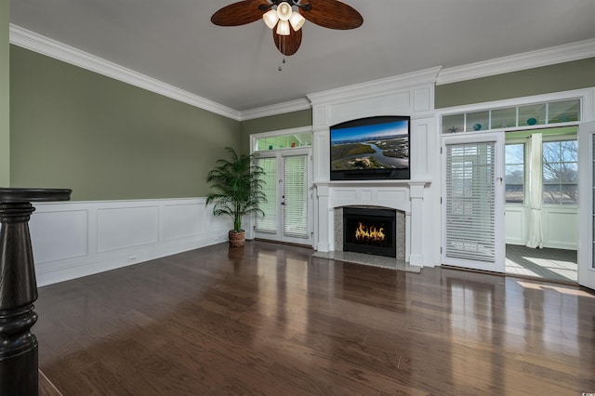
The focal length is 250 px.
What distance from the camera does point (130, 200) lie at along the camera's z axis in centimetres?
404

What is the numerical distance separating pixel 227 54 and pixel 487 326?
14.0 feet

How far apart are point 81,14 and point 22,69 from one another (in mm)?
1089

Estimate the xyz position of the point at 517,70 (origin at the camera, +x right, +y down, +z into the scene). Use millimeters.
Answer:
(3057, -1778, 3492)

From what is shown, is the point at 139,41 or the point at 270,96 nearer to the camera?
the point at 139,41

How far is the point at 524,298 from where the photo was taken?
281 centimetres

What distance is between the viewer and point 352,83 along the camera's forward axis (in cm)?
435

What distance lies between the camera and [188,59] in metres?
3.56

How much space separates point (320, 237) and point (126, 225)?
3.30m

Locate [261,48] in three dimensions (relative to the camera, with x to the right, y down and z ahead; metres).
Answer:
(-0.47, -1.95, 3.28)

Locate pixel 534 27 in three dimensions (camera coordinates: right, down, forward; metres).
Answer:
(2.68, -1.93, 2.85)

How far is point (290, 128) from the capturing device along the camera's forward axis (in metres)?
5.35

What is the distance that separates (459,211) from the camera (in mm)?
3877

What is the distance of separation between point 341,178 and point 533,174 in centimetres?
414

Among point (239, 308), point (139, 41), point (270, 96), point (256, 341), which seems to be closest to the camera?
point (256, 341)

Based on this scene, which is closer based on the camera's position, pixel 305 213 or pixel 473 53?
pixel 473 53

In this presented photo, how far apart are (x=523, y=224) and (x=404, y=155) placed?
12.1 ft

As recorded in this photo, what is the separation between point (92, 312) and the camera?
2.49 meters

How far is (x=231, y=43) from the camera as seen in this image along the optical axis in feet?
10.4

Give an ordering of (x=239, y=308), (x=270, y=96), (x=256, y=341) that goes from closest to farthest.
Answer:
(x=256, y=341)
(x=239, y=308)
(x=270, y=96)

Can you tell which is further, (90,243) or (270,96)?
(270,96)

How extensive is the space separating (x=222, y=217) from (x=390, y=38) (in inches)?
180

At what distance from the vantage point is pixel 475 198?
377 cm
